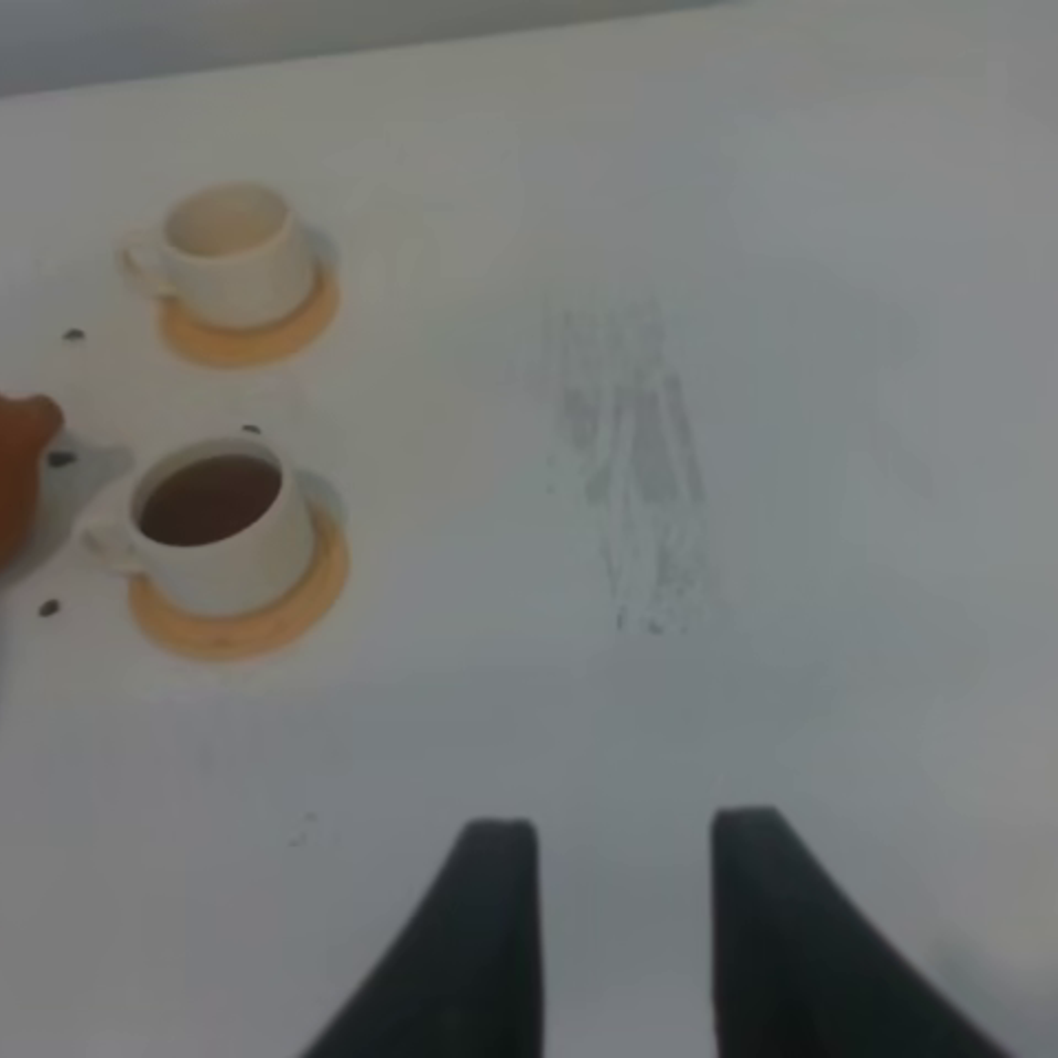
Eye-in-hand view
Is the width of the cup at pixel (228, 252) small enough for fingers that open to 110 millimetres?
yes
Which way should someone move the handle at pixel (139, 263) so it appears centred left-to-right in the photo, with the camera unchanged?
right
As the camera sees it, how much left or right, up or down, and forward or back does the handle at pixel (139, 263) need to travel to get to the coaster at pixel (267, 629)? Give it in mm. Positive means right and down and forward.
69, 135, -93
Down or up in the picture: which way must the coaster at pixel (267, 629) go to end up at the cup at pixel (228, 252)?
up
